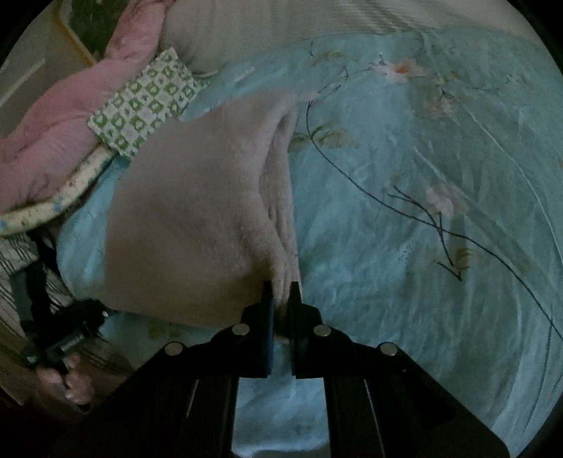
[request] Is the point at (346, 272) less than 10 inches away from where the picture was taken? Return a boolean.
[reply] True
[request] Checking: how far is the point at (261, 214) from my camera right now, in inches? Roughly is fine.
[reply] About 5 inches
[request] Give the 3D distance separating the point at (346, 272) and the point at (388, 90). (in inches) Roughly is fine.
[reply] About 10 inches
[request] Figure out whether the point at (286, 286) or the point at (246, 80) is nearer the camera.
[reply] The point at (286, 286)
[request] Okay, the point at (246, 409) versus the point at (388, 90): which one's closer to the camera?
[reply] The point at (246, 409)
